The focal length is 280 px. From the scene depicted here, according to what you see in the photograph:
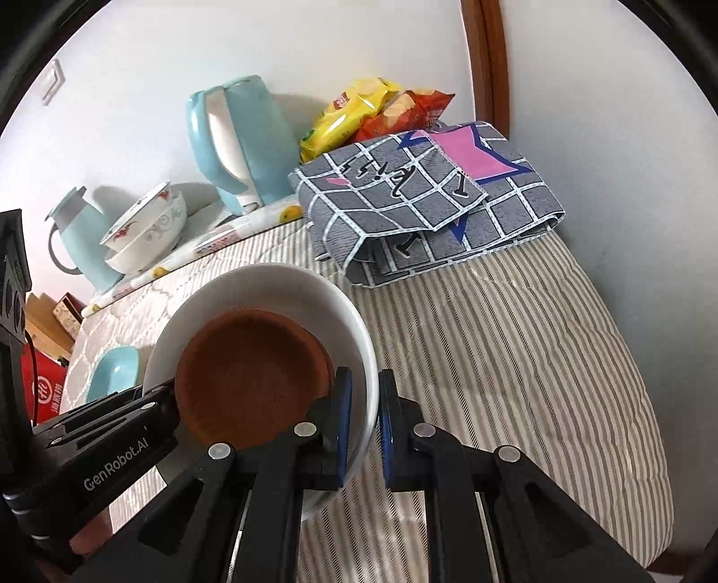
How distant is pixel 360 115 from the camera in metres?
0.321

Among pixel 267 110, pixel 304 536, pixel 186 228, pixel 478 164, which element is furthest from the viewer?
pixel 186 228

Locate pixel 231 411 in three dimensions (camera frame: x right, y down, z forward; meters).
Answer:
(-0.061, 0.048, 0.110)

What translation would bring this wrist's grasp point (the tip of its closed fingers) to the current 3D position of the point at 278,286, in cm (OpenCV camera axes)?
(-4.5, -4.6, 0.4)

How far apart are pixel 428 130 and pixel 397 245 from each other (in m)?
0.167

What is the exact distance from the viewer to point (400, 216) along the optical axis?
254 mm

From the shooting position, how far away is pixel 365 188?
0.276m

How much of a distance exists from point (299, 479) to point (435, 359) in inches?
6.32

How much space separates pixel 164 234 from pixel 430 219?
401mm

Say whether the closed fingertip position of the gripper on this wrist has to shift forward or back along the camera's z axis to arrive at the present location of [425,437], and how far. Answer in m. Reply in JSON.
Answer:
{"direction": "back", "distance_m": 0.056}

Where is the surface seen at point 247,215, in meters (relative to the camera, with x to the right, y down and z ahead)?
(-0.159, -0.122, 0.334)

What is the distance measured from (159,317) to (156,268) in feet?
0.321

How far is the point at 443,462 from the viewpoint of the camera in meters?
0.063

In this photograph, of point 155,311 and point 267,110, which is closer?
point 267,110

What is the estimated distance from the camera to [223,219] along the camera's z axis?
16.19 inches

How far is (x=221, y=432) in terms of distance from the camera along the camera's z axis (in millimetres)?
101

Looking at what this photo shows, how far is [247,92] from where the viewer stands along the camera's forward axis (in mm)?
255

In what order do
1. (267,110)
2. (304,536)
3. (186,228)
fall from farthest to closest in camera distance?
(186,228) > (267,110) > (304,536)

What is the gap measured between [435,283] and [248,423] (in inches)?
7.62

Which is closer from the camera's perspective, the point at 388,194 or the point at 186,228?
the point at 388,194

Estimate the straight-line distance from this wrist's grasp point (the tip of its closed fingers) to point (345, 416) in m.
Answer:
0.044

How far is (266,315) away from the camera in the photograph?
0.408 feet

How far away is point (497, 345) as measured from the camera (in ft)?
0.657

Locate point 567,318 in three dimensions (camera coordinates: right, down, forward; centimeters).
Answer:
(18.0, 1.1, 19.8)

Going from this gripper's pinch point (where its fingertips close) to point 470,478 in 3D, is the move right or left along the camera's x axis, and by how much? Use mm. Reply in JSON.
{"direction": "right", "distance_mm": 25}

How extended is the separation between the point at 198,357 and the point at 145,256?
0.378m

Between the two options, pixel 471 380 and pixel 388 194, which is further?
pixel 388 194
